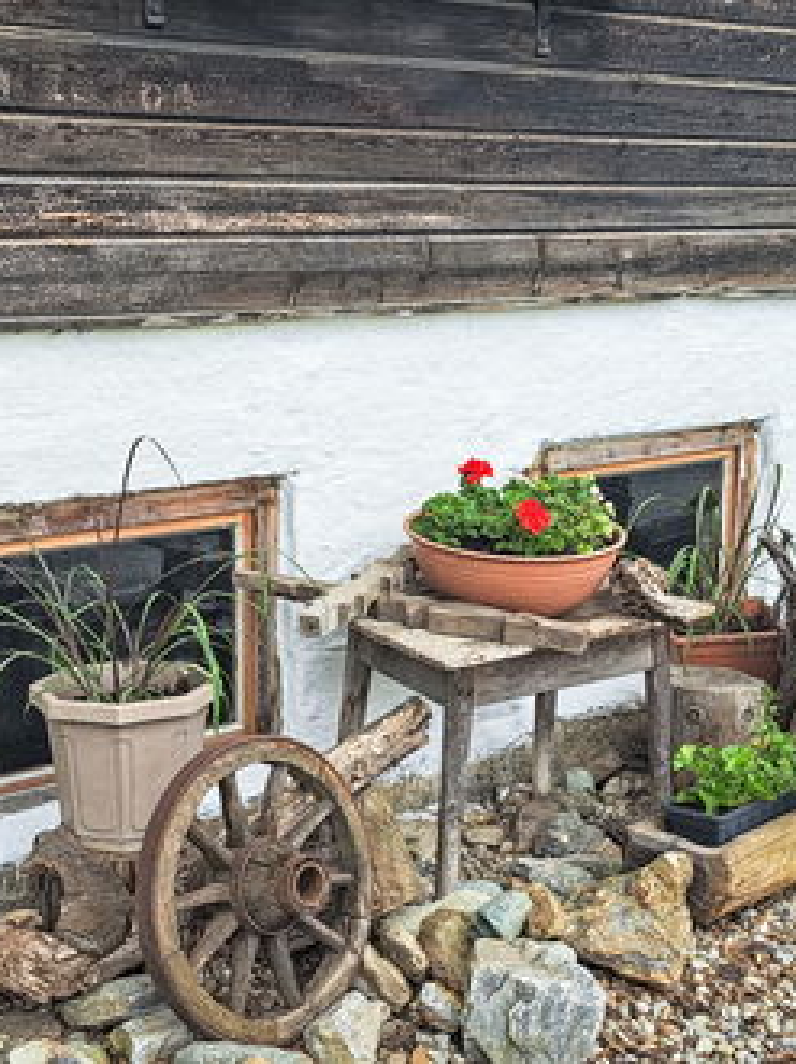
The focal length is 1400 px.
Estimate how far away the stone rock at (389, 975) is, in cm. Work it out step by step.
Edges: (363, 952), (411, 1001)
Real span ≈ 16.8 cm
Apparent span = sqrt((411 - 363)^2 + (1001 - 952)^2) = 69 px
Depth = focal length * real span / apparent span = 1400 * 16.8 / 69 = 340.9 cm
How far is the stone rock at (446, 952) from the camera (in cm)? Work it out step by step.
Edges: (449, 909), (449, 990)
Real span ≈ 20.5 cm
Apparent span = 990 - 909 = 81 px
Depth = focal length * real span / apparent span = 1400 * 20.5 / 81 = 354.3 cm
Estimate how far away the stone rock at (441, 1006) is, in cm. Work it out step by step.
Edges: (437, 982), (437, 1031)
Real span ≈ 11.7 cm
Apparent span = 1031 - 982 = 49 px
Depth = focal length * real span / apparent span = 1400 * 11.7 / 49 = 334.3 cm
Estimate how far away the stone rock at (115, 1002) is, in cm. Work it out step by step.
Edges: (63, 1024), (153, 983)
Real span ≈ 23.1 cm
Apparent span = sqrt((153 - 63)^2 + (1024 - 983)^2) = 99 px
Depth = focal length * real span / apparent span = 1400 * 23.1 / 99 = 326.7 cm
